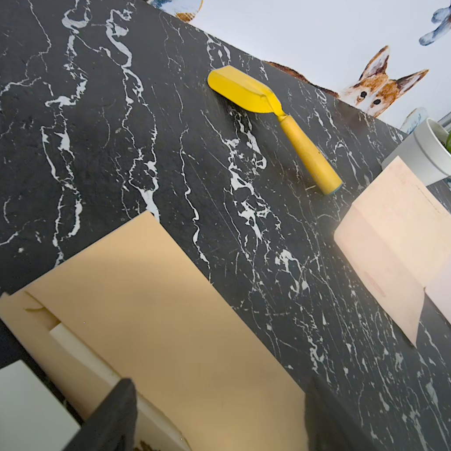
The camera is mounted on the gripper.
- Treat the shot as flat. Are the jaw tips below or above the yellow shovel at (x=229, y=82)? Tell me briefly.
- In the shot, the jaw tips are below the yellow shovel at (x=229, y=82).
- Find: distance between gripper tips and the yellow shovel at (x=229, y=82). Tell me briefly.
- Distance from the fingertips to the yellow shovel: 318 mm.
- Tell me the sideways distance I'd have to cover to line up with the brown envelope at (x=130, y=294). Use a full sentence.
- With respect to the gripper tips, the lateral displacement of the brown envelope at (x=130, y=294) is 58 mm left.
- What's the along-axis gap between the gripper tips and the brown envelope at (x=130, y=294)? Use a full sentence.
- Along the tool axis, the brown envelope at (x=130, y=294) sits beyond the tool tip by 85 mm.
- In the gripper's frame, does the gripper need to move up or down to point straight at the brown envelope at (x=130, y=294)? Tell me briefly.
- Move down.
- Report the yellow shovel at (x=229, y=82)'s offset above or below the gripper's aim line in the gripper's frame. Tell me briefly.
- It's 74 mm up.
